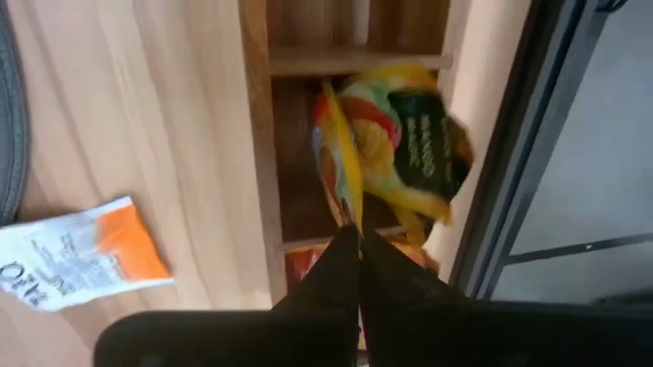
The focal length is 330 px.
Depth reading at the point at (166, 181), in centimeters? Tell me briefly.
Measured from the camera, the point at (166, 181) is 17.0 cm away.

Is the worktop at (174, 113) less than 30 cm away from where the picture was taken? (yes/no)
Yes.

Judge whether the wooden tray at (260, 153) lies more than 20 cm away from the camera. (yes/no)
No.

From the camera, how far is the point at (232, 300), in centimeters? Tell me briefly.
The depth of the point at (232, 300) is 22.2 cm.

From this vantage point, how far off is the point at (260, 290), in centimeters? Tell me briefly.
In camera coordinates, the point at (260, 290) has a depth of 22.3 cm.

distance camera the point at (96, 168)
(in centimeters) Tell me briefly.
From the lens, the point at (96, 168) is about 15.8 cm away.

